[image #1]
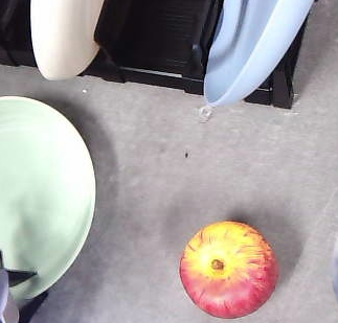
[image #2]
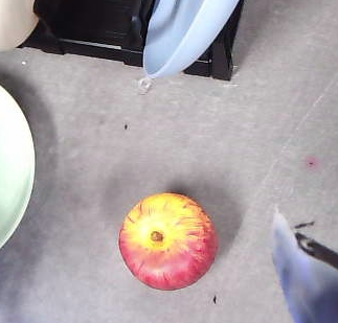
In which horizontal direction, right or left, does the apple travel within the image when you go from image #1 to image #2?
left
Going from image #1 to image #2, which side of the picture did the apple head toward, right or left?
left
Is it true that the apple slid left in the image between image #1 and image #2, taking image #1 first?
yes
